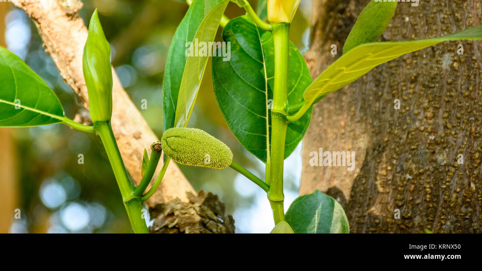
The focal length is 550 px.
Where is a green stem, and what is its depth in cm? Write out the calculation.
Pixel: (278, 120)
Edge pixels: (275, 224), (282, 23)
Span in the image = √((282 − 275)² + (224 − 23)²) = 201 px
Real span ≈ 12.8 cm
Depth = focal length × real span / span in the image = 550 × 12.8 / 201 = 35.0 cm
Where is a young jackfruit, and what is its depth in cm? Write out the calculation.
Pixel: (196, 148)
Edge pixels: (162, 138), (232, 159)
Span in the image = √((232 − 162)² + (159 − 138)²) = 73 px
Real span ≈ 4.4 cm
Depth = focal length × real span / span in the image = 550 × 4.4 / 73 = 33.2 cm
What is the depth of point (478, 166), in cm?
45.1
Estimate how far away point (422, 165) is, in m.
0.463
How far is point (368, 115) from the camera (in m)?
0.506
